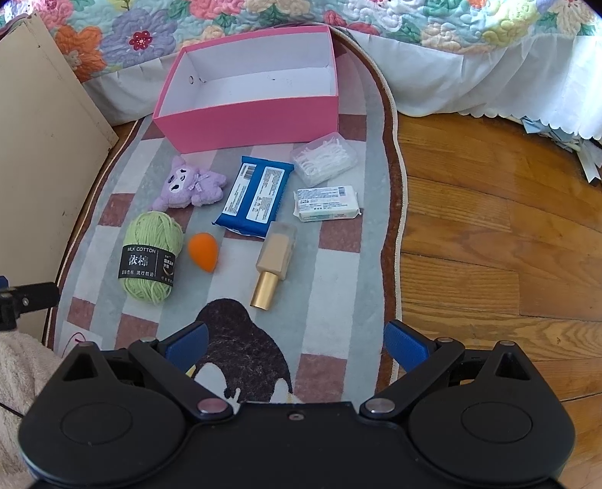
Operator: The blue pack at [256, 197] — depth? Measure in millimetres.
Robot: 390 mm.
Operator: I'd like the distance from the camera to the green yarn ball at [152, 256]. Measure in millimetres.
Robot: 308 mm.
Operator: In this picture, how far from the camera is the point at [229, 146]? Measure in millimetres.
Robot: 450 mm.
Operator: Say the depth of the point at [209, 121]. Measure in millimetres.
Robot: 383 mm.
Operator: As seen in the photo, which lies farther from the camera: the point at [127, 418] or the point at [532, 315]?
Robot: The point at [532, 315].
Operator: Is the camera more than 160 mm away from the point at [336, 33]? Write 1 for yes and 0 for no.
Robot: 1
